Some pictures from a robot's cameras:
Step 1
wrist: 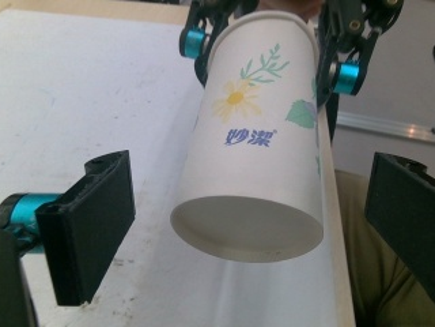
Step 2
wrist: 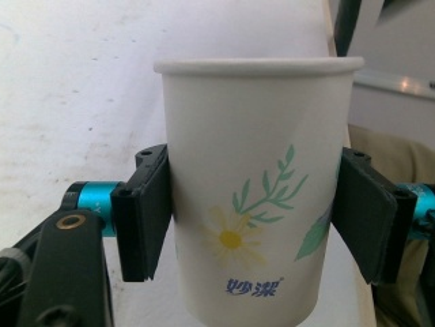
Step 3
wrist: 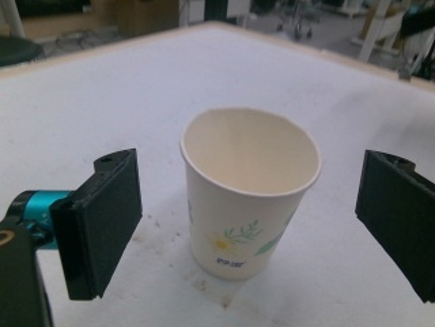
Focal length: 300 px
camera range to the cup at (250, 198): 117 mm.
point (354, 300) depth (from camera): 170 mm.
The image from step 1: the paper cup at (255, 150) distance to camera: 103 mm.
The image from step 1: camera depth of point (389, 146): 1125 mm.
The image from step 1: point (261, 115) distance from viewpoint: 111 mm.
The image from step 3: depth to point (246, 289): 170 mm.
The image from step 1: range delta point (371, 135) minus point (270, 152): 1060 mm.
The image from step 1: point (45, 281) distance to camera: 212 mm.
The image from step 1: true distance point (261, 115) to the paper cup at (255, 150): 17 mm.
